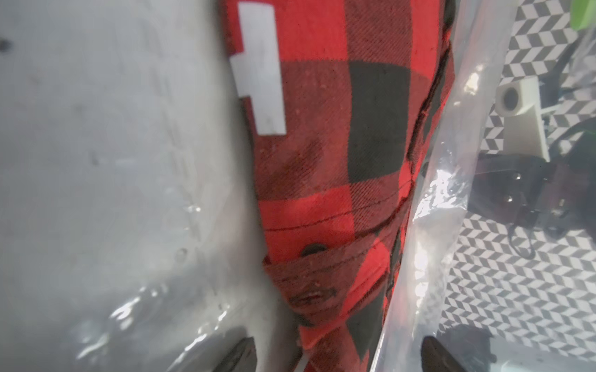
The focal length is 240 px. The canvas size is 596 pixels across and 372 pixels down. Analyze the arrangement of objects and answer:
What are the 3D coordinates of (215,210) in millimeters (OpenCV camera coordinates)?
(-25, 7, 75)

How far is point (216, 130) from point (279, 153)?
0.062 ft

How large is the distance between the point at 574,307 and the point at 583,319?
0.085 ft

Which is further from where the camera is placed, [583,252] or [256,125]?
[583,252]

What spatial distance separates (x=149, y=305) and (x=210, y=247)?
2.0cm

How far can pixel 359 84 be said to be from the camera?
0.249ft

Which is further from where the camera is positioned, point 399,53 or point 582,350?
point 582,350

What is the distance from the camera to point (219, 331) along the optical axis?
0.274 ft

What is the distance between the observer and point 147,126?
5.5cm

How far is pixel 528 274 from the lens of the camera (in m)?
0.46

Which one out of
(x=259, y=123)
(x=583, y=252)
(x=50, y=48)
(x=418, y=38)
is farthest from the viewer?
(x=583, y=252)

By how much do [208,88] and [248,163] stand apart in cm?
2.6

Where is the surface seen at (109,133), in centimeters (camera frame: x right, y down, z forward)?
(-3.7, -1.0, 5.0)

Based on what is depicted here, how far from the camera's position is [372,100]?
8.1 cm

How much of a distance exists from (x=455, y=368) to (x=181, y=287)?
8.5cm

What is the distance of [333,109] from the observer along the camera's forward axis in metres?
0.07

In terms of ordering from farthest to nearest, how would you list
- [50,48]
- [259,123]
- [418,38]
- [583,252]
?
[583,252] > [418,38] > [259,123] > [50,48]

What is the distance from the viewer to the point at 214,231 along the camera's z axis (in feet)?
0.25

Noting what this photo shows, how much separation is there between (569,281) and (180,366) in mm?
688

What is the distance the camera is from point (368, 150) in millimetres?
85

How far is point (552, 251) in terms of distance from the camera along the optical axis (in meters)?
0.41

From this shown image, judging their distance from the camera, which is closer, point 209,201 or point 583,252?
point 209,201

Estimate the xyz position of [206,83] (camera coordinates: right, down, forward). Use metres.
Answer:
(-0.023, -0.025, 0.064)
